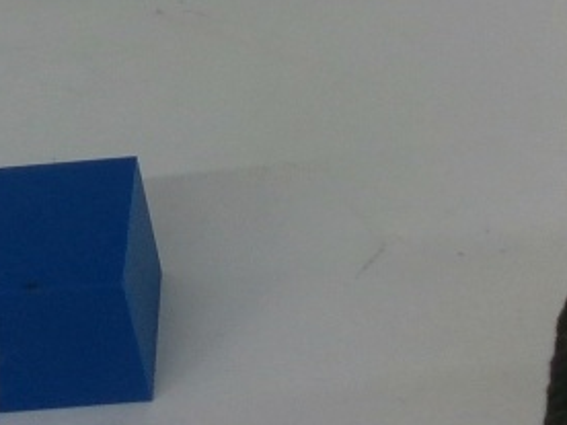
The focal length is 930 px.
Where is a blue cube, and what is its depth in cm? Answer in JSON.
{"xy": [50, 282], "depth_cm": 24.2}
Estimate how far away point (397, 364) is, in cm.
27.3
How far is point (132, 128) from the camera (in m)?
0.37
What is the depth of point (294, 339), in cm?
28.3
